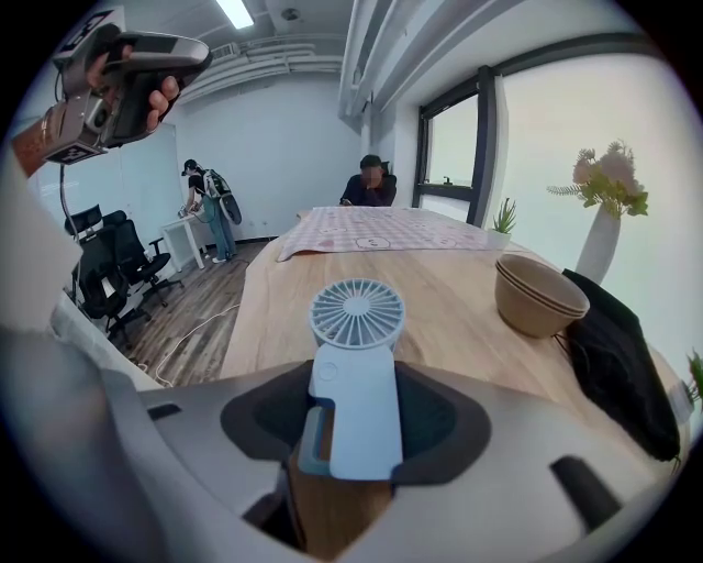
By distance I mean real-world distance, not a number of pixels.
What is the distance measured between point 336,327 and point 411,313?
0.334ft

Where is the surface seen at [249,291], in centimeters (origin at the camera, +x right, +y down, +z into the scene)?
(-14.5, 1.3, 20.6)

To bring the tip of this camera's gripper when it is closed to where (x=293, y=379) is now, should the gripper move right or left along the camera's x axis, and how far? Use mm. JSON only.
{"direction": "left", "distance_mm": 22}

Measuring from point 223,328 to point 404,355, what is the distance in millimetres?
1446

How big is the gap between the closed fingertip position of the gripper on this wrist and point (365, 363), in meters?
0.024

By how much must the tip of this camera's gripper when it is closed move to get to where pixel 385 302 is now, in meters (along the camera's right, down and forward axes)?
(0.027, -0.039, 0.004)

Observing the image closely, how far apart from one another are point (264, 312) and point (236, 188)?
10.758ft

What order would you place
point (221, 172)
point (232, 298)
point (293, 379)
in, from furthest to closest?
point (221, 172) → point (232, 298) → point (293, 379)

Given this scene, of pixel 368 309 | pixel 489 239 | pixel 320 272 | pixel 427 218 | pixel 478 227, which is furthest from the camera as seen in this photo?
pixel 478 227

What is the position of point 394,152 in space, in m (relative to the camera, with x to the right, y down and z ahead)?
(0.415, -1.377, 1.472)

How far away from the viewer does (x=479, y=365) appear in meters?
0.114

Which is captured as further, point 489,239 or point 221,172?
point 221,172

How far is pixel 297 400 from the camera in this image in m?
0.070

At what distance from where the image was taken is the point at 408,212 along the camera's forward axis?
0.818m

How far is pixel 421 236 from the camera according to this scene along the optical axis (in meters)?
0.425

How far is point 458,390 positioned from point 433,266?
0.818 feet

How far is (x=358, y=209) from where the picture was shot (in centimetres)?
87.5

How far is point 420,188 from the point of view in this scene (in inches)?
65.43

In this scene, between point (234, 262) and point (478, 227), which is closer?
point (478, 227)

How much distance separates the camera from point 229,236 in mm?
2126

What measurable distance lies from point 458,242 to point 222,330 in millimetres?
1521

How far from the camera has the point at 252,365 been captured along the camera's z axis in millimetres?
116

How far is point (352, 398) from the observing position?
7.5 centimetres

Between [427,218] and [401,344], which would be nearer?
[401,344]

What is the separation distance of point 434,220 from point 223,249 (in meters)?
2.691

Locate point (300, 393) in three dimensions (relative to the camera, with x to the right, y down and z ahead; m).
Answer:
(-0.028, 0.056, 0.074)

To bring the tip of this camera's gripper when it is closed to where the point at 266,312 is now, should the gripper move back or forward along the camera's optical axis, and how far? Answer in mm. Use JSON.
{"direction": "forward", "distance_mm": 65}
